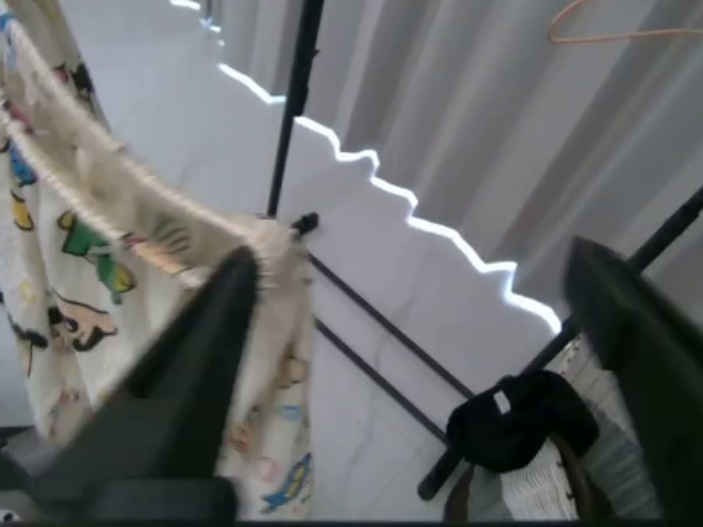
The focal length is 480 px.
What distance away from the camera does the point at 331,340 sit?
3.958 ft

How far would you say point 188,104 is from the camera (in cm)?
162.3

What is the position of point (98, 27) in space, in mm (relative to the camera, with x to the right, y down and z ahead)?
(-922, -866, 1769)

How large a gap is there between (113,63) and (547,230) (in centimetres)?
152.8

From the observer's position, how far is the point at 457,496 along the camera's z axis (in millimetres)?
946

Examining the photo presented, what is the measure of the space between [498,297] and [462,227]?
0.241 m

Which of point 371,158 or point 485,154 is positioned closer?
point 485,154

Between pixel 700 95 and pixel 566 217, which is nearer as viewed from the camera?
pixel 700 95

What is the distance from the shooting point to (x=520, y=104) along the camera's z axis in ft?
3.691

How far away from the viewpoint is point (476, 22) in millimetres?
1117

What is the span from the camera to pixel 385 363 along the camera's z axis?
120.6 cm

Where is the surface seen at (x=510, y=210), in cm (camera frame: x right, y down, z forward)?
(43.0, -14.5, 125.5)

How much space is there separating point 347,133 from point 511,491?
1176mm

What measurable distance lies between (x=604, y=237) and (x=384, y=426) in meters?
0.704

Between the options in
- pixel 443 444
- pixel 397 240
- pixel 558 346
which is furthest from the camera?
pixel 397 240

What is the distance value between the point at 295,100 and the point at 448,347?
2.439 ft

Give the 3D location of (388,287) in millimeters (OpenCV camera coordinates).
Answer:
(109, 69, 1356)

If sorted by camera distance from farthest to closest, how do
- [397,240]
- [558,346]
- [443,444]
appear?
[397,240]
[443,444]
[558,346]

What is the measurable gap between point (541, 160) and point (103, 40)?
1.573 metres

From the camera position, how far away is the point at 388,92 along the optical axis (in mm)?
1415

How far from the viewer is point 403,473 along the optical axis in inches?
40.84

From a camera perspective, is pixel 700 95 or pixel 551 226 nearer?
pixel 700 95

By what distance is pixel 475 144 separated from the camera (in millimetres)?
1254
